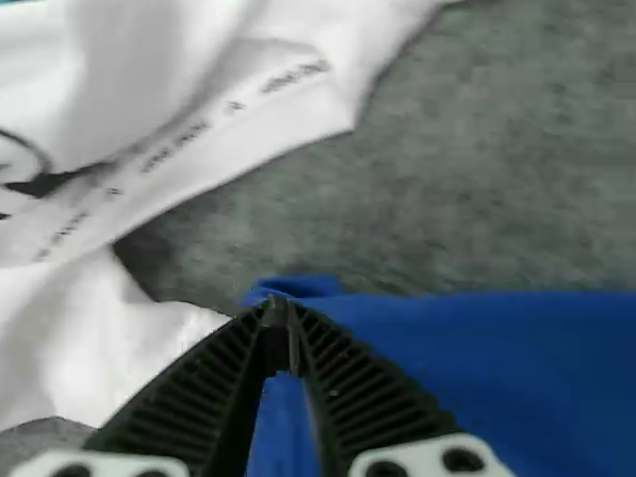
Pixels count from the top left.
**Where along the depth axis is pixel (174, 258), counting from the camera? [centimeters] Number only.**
17.0

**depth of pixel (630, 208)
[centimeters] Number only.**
17.0

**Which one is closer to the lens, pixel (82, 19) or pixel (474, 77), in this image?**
pixel (82, 19)

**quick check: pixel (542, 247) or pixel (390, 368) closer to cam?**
pixel (390, 368)

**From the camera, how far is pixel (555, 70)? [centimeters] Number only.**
16.1

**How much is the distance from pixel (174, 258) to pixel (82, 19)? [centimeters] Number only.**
8.2

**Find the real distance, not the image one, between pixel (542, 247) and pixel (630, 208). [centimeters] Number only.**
3.2

